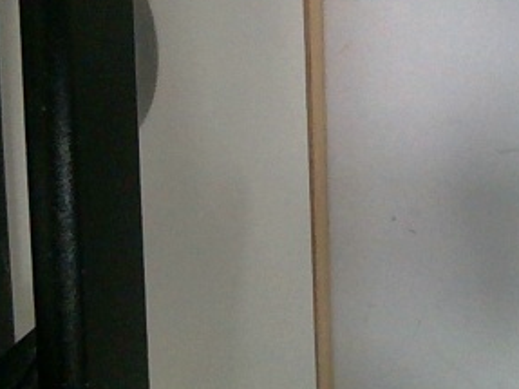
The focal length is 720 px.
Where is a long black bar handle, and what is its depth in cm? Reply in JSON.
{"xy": [76, 167], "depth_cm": 8.2}
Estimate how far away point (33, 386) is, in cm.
8.4
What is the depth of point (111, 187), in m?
0.087
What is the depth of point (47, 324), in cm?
8.3
